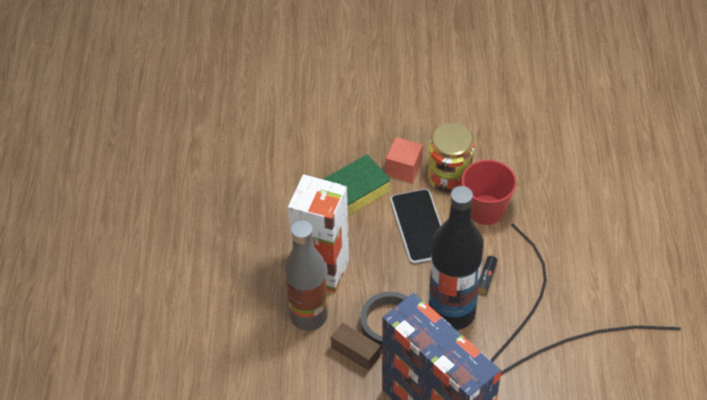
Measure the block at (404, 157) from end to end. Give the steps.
Real size ≈ 6.5 cm
Endpoints: (398, 178), (409, 141)
Apparent size = √((409 − 398)² + (178 − 141)²) = 39 px
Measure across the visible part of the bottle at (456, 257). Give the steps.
Real size ≈ 7.3 cm
Endpoints: (431, 256), (481, 259)
Apparent size = √((481 − 431)² + (259 − 256)²) = 50 px
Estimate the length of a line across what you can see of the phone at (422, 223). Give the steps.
Real size ≈ 6.9 cm
Endpoints: (400, 231), (439, 219)
Apparent size = √((439 − 400)² + (231 − 219)²) = 41 px
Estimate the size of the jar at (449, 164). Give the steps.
Real size ≈ 12.0 cm
Endpoints: (448, 192), (453, 123)
Apparent size = √((453 − 448)² + (192 − 123)²) = 69 px
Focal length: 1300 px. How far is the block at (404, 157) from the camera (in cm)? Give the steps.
Distance from the camera = focal length × real size / apparent size = 1300 × 6.5 / 39 = 216.7 cm
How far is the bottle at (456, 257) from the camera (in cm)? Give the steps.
Distance from the camera = focal length × real size / apparent size = 1300 × 7.3 / 50 = 189.8 cm
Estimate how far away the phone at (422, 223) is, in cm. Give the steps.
Distance from the camera = focal length × real size / apparent size = 1300 × 6.9 / 41 = 218.8 cm
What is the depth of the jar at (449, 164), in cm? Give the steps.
Distance from the camera = focal length × real size / apparent size = 1300 × 12.0 / 69 = 226.1 cm
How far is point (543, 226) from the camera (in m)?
2.165
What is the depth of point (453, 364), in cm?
177.1
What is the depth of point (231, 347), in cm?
203.4
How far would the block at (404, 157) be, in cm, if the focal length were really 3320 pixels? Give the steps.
Distance from the camera = focal length × real size / apparent size = 3320 × 6.5 / 39 = 553.3 cm
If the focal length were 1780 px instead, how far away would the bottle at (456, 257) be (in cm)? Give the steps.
Distance from the camera = focal length × real size / apparent size = 1780 × 7.3 / 50 = 259.9 cm
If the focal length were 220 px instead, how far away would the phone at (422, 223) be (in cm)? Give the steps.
Distance from the camera = focal length × real size / apparent size = 220 × 6.9 / 41 = 37.0 cm
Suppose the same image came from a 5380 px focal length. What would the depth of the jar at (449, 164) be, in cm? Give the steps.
Distance from the camera = focal length × real size / apparent size = 5380 × 12.0 / 69 = 935.7 cm
